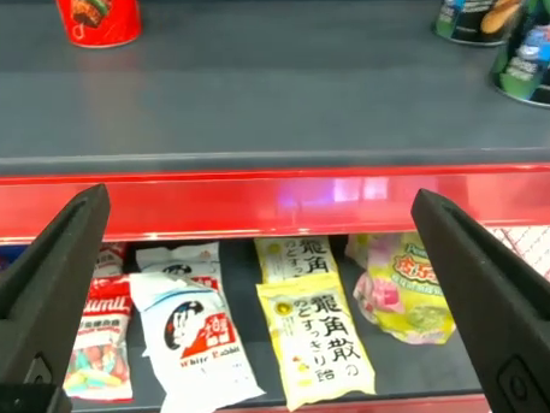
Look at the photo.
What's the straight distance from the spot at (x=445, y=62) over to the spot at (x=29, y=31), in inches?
Approximately 14.4 inches.
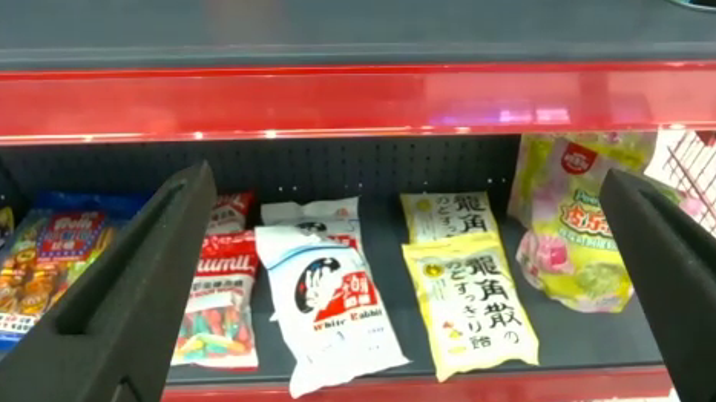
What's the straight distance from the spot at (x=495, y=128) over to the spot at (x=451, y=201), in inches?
Approximately 16.7 inches.
